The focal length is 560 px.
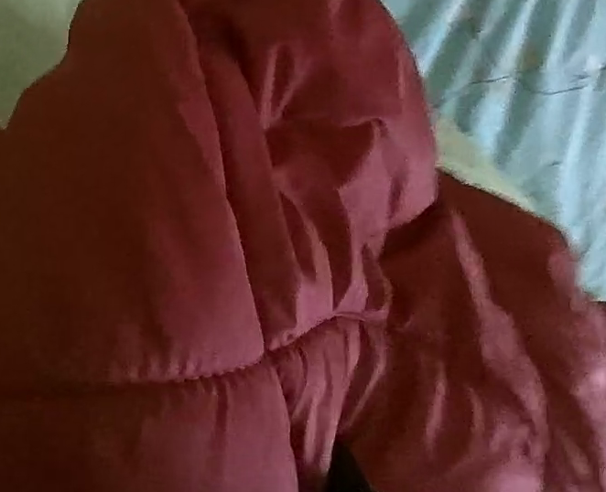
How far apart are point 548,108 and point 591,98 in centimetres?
7.1

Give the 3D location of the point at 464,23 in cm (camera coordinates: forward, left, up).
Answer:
(54.2, -17.6, 22.8)

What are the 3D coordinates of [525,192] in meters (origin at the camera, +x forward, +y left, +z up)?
(0.753, -0.316, 0.077)

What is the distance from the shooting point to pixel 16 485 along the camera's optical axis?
6.3cm

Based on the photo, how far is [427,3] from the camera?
0.518 m

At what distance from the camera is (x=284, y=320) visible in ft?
0.350

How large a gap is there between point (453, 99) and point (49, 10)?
1.586ft

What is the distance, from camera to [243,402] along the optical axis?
0.285 feet

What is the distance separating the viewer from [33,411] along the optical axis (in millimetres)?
69

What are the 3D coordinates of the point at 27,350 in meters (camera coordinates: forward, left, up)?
(0.072, 0.038, -0.015)

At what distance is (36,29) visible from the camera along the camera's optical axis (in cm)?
22.6

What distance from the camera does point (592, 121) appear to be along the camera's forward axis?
67.7 cm

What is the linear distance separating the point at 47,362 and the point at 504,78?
631mm

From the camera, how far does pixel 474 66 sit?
1.920 feet

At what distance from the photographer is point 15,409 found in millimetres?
69
